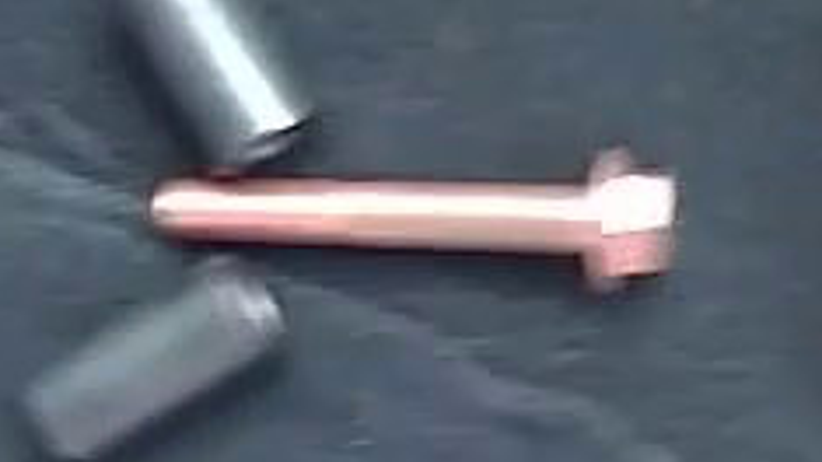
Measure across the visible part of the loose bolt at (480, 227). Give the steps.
Physical size ≈ 7.1 cm
Opposite edges: (216, 242), (674, 217)
Apparent size = √((674 - 216)² + (242 - 217)²) = 459 px
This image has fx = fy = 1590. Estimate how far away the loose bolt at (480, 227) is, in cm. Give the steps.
Distance = focal length × physical size / apparent size = 1590 × 7.1 / 459 = 24.6 cm
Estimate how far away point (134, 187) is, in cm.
24.7
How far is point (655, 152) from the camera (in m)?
0.242
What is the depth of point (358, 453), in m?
0.251
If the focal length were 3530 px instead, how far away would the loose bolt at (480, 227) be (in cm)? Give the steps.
Distance = focal length × physical size / apparent size = 3530 × 7.1 / 459 = 54.6 cm
